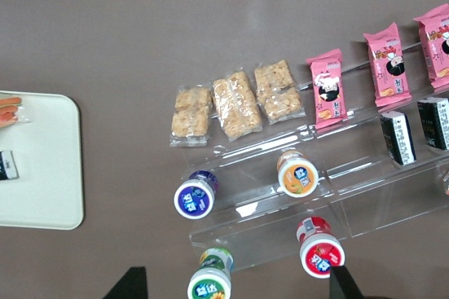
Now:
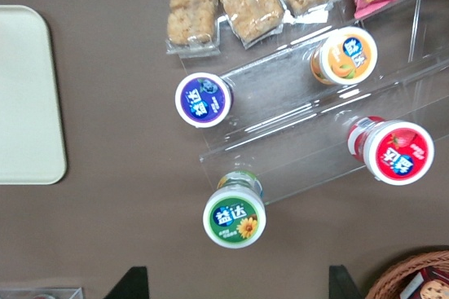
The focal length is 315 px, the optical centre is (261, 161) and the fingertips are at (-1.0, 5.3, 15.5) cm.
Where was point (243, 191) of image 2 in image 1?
[216, 274]
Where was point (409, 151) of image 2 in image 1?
[328, 257]
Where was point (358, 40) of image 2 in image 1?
[305, 169]
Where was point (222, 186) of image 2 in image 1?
[202, 263]
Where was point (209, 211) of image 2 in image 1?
[192, 286]
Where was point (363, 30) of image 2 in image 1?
[309, 162]
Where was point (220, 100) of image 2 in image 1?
[206, 202]
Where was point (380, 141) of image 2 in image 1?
[308, 249]
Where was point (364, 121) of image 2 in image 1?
[308, 222]
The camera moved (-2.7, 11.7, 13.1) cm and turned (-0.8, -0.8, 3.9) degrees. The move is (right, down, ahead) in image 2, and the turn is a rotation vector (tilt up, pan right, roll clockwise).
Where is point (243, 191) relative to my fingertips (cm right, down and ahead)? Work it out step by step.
Same point in image 1: (216, 274)
Lens distortion: small
Without the rotation = (216, 274) rotated by (0.8, 0.8, -3.9) degrees = (228, 271)
Shift in y = 271 - 191 = 80 px
Pixels from centre = 271 - 161 = 110 px
Depth = (focal length * move down - pixels from centre * move ahead) / shift = (315 * 11.7 - 110 * 13.1) / 80 = (3685.5 - 1441) / 80 = 2244.5 / 80 = 28.1 cm
Right of the camera = (x - centre x) * depth / focal length = (243 - 261) * 28.1 / 315 = -1.6 cm
Down from the camera = (y - centre y) * depth / focal length = (191 - 161) * 28.1 / 315 = 2.7 cm
Offset = (right, down, depth) - fingertips = (-1.6, 2.7, 28.1) - (-1.0, 5.3, 15.5) = (-0.6, -2.6, 12.6) cm
If I closed now, would that point be between the fingertips? no
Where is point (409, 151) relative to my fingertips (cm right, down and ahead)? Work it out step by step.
Same point in image 1: (328, 257)
Lens distortion: small
Without the rotation = (328, 257) rotated by (0.8, 0.8, -3.9) degrees = (339, 248)
Shift in y = 248 - 151 = 97 px
Pixels from centre = 248 - 161 = 87 px
Depth = (focal length * move down - pixels from centre * move ahead) / shift = (315 * 11.7 - 87 * 13.1) / 97 = (3685.5 - 1139.7) / 97 = 2545.8 / 97 = 26.2 cm
Right of the camera ~ 12.5 cm
Down from the camera ~ -0.9 cm
Offset = (right, down, depth) - fingertips = (12.5, -0.9, 26.2) - (-1.0, 5.3, 15.5) = (13.5, -6.2, 10.7) cm
If I closed now, would that point be between the fingertips? no
